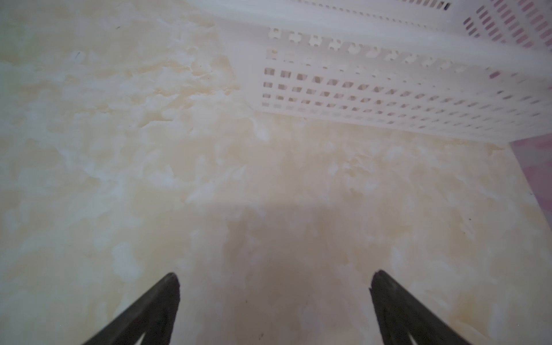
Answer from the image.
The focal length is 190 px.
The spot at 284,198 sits 160 mm from the camera.
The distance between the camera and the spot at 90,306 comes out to 118 mm.
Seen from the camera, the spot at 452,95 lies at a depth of 133 mm.
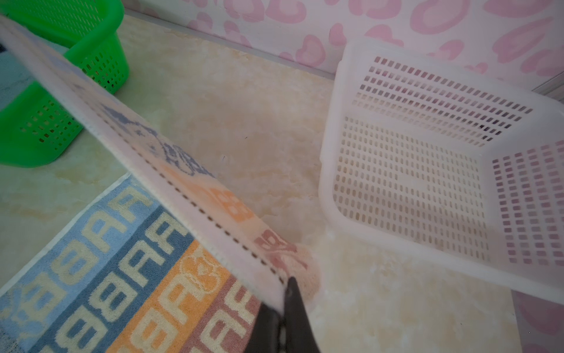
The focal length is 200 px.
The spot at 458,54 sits 333 mm from the camera.
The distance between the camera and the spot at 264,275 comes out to 80 mm.
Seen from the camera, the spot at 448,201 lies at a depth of 319 mm.
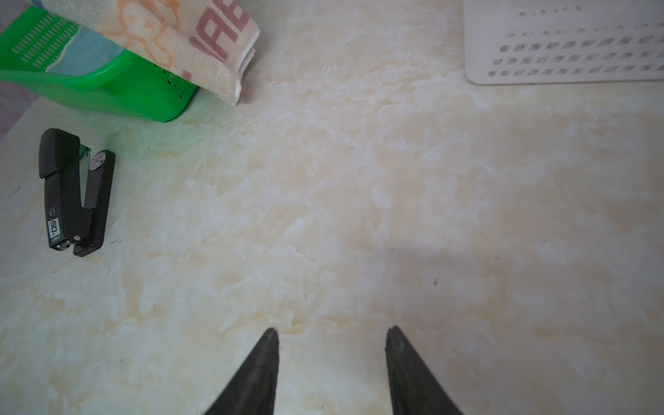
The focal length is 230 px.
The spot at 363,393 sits 163 mm from the camera.
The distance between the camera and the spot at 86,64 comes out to 367 mm.
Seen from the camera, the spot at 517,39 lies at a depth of 179 mm.
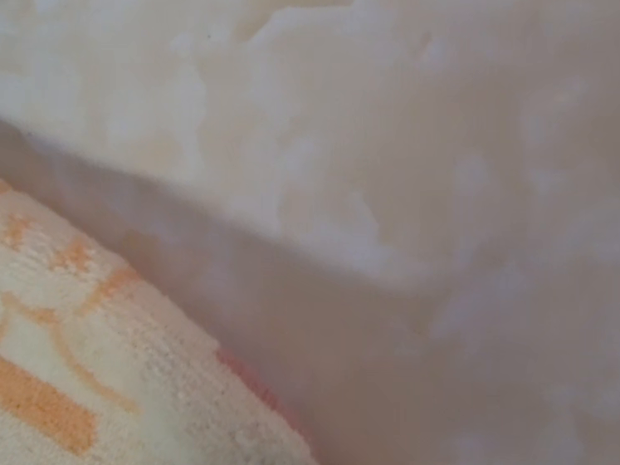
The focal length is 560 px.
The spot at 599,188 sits 120 mm from the camera.
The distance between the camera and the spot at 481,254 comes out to 124 mm.
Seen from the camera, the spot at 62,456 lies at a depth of 132 mm.
